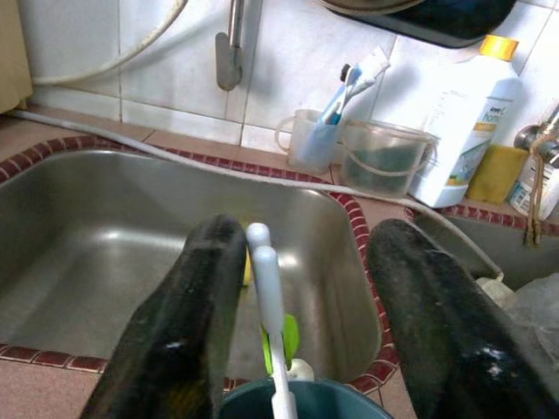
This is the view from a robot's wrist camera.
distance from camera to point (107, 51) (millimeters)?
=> 505
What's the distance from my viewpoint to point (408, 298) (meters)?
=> 0.073
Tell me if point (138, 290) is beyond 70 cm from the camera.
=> Nope.
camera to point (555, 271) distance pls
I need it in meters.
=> 0.575
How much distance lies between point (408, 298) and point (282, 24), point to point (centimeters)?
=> 49.5
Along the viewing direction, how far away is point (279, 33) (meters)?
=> 0.491
